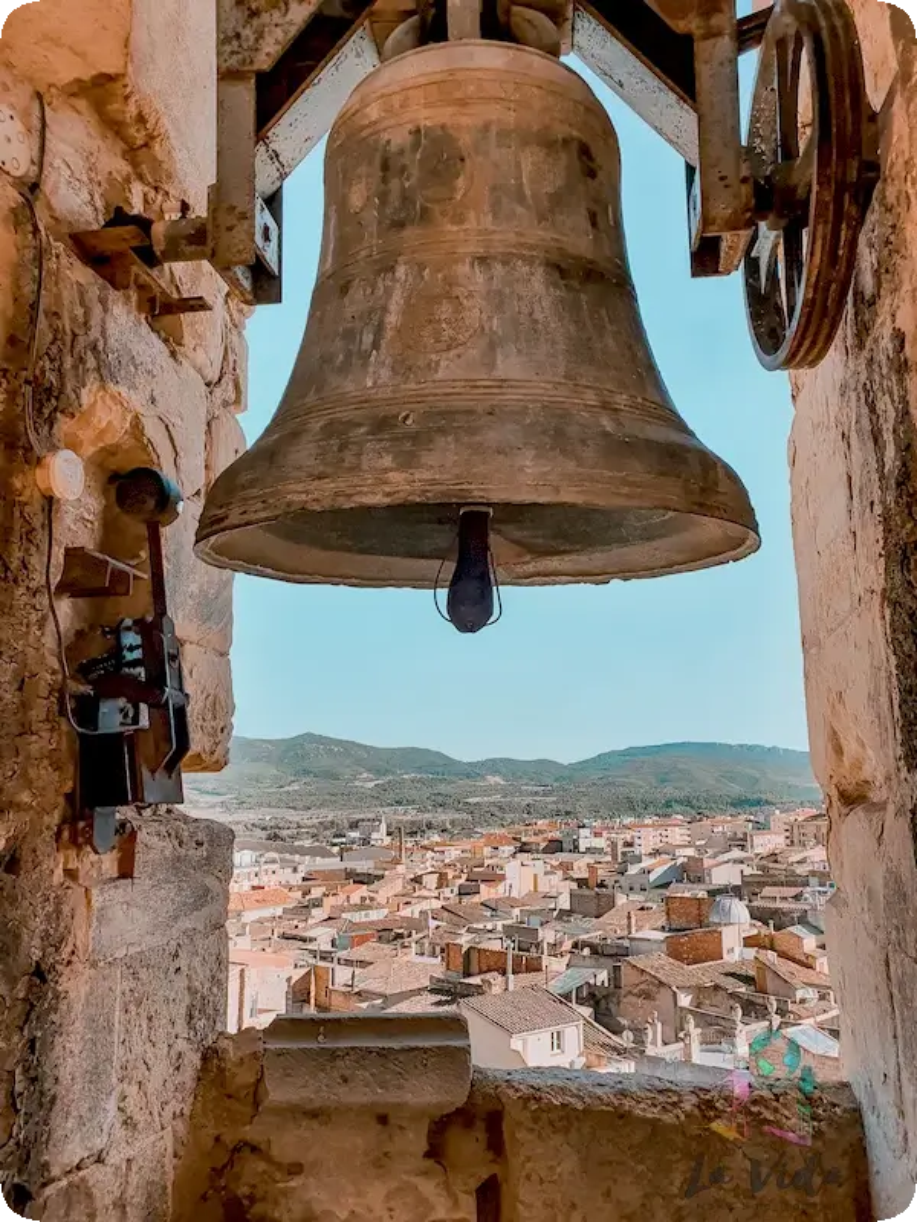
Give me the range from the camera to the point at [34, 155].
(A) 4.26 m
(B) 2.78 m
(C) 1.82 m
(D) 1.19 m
(B) 2.78 m
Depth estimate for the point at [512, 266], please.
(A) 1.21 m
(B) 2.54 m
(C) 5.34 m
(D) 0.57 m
(B) 2.54 m
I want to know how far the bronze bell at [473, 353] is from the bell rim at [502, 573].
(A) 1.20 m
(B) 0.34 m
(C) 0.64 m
(C) 0.64 m
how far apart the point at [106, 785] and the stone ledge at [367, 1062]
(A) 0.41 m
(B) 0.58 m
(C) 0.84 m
(C) 0.84 m
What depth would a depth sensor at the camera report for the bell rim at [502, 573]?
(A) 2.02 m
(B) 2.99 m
(B) 2.99 m
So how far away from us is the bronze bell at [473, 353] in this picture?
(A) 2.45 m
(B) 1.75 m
(A) 2.45 m
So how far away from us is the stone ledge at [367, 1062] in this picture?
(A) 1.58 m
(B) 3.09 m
(B) 3.09 m
